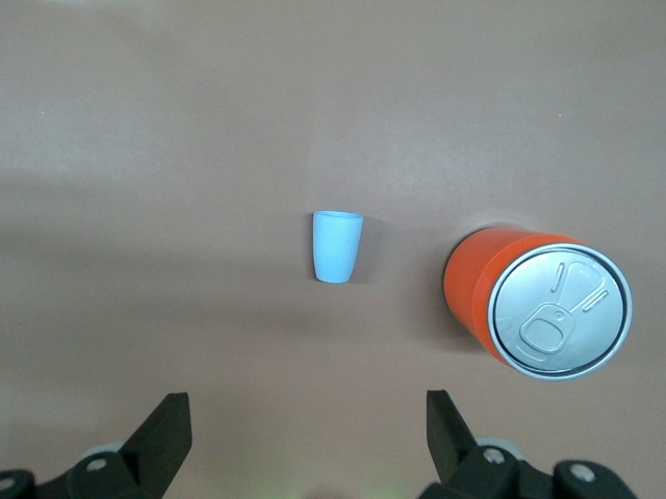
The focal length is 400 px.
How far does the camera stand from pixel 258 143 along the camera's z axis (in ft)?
2.187

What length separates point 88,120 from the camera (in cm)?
67.9

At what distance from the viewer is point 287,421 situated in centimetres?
72.5

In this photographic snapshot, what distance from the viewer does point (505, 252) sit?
493 millimetres

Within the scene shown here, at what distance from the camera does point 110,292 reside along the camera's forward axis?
2.352 ft

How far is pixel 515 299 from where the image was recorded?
46.8 cm

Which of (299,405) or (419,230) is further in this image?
(299,405)

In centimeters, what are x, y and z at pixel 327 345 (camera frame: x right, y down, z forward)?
(-1.4, 16.5, 70.3)

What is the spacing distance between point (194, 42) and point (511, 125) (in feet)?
1.738

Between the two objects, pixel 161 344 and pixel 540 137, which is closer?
pixel 540 137

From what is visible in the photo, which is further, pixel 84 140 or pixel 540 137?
pixel 84 140

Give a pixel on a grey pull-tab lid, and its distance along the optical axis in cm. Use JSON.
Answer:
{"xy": [541, 301], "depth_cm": 46.6}

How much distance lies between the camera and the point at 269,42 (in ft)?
2.113

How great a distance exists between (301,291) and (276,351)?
0.389 feet

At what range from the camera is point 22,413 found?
0.759m

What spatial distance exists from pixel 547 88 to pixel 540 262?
12.97 inches

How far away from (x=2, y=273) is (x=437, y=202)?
0.786 m

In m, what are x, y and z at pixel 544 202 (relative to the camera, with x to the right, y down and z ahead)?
(0.338, -0.079, 0.647)
